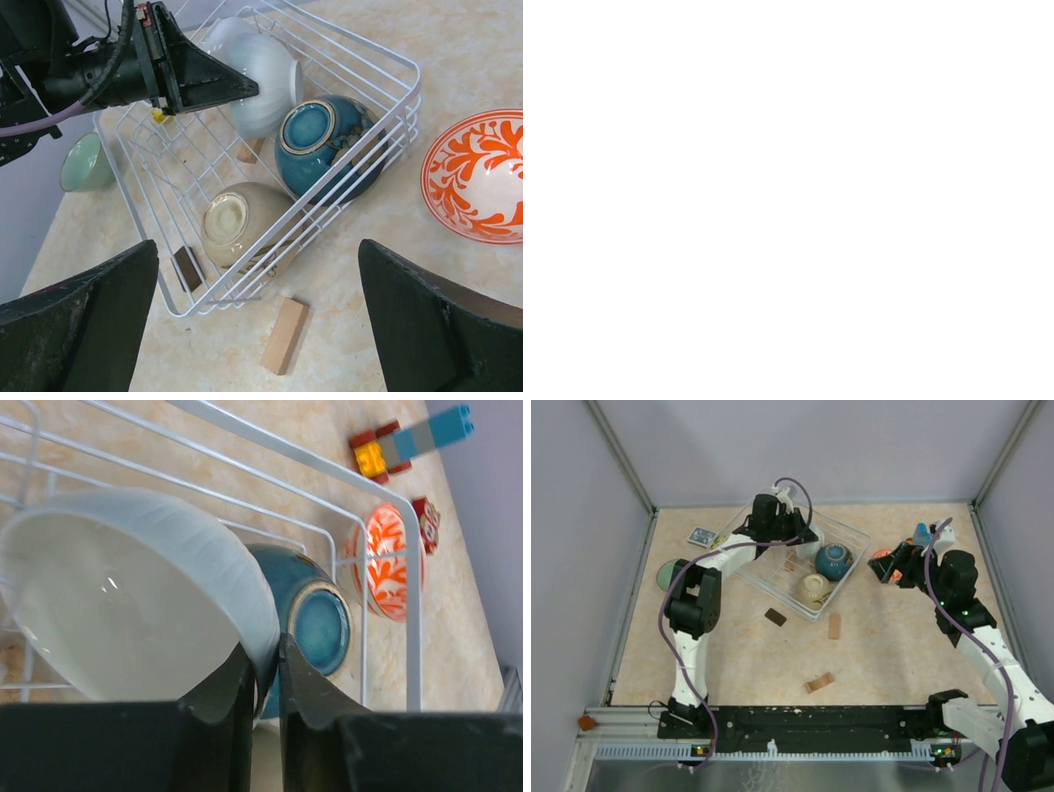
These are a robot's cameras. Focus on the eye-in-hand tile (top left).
the dark teal bowl at (322, 143) camera range = 33.2 centimetres.
distance from camera to the beige bowl at (234, 219) = 36.0 centimetres.
Euclidean the spot at pixel (285, 299)–the spot at pixel (177, 278) = 18.7 centimetres.
distance camera to the spot at pixel (97, 104) = 34.8 centimetres.
the orange-patterned bowl at (508, 176) depth estimate = 30.6 centimetres.
depth of the spot at pixel (285, 299) = 38.0 centimetres.
